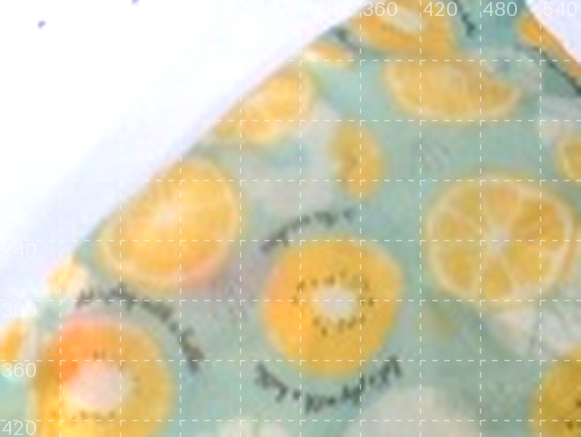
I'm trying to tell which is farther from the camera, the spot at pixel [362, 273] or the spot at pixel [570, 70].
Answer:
the spot at pixel [570, 70]
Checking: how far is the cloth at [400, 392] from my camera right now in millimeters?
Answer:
275mm
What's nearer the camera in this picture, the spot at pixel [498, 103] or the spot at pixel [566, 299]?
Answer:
the spot at pixel [566, 299]
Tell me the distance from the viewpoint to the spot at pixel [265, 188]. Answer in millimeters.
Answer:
312mm
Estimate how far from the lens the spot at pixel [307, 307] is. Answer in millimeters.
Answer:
298mm
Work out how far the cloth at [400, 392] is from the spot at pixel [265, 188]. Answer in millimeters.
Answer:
83mm
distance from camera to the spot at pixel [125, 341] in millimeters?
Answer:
289mm
